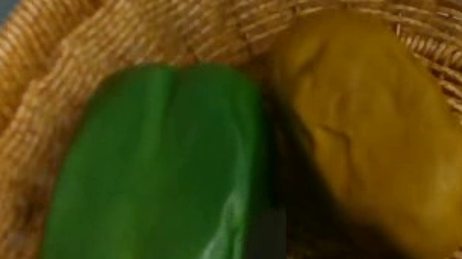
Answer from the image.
Question: Which side of the green pepper seen at x=162, y=182, left or right from the camera's view, can a gripper come in from sideways with no risk of bumping the yellow pepper seen at x=373, y=129?
Answer: left

Question: If a robot asked for the item further right, in the camera's view, chose wrongly, which did it take, the yellow pepper seen at x=373, y=129 or the green pepper seen at x=162, y=182?
Answer: the green pepper

